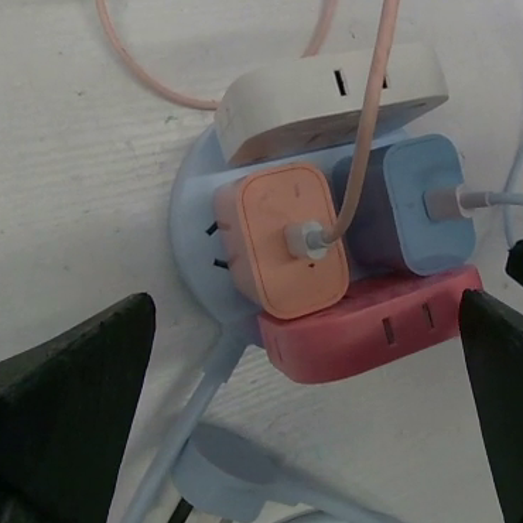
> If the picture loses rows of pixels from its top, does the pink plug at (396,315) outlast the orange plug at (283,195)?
yes
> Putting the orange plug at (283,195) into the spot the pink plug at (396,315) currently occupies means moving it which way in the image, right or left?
right
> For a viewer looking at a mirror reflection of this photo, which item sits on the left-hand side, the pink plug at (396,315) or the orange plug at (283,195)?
the pink plug
